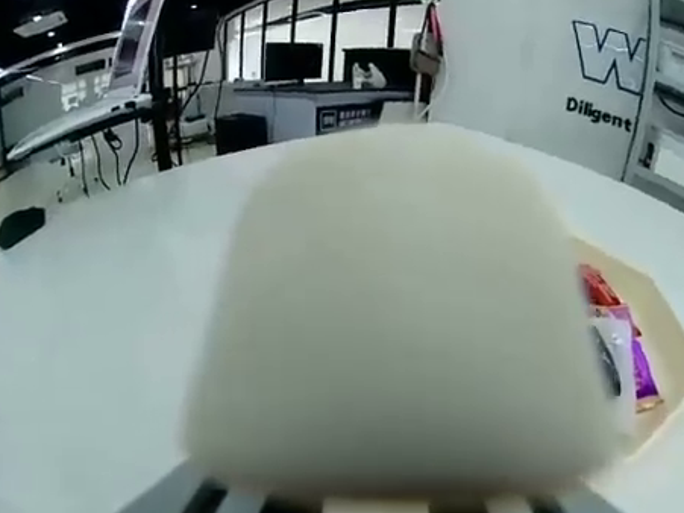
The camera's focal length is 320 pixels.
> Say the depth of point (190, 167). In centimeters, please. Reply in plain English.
Measured from the camera, point (190, 167) is 48.2 centimeters away.
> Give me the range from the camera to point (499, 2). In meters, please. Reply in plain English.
From the viewpoint of this photo, point (499, 2) is 1.533 meters away.
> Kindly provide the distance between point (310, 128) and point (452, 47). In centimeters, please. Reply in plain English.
As the crow flies, point (310, 128) to point (452, 47) is 128.2 centimeters.
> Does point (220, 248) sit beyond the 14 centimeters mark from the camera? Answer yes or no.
Yes.
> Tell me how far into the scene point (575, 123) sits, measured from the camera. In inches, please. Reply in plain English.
Along the camera's viewing axis, point (575, 123) is 67.2 inches out.
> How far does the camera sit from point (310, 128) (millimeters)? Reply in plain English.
Point (310, 128) is at a depth of 1934 millimeters.
